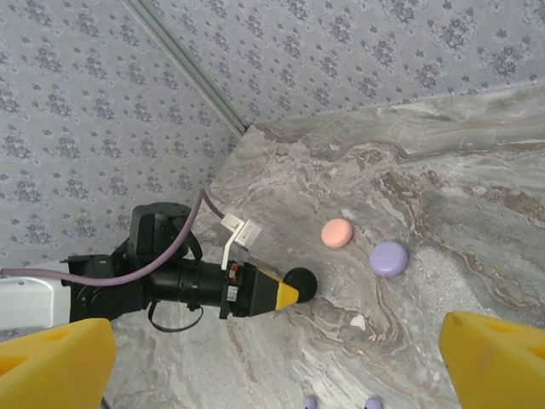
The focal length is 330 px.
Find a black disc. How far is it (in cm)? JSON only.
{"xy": [300, 277], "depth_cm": 45.9}
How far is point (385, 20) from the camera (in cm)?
53.6
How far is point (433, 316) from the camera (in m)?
0.375
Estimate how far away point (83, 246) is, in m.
0.728
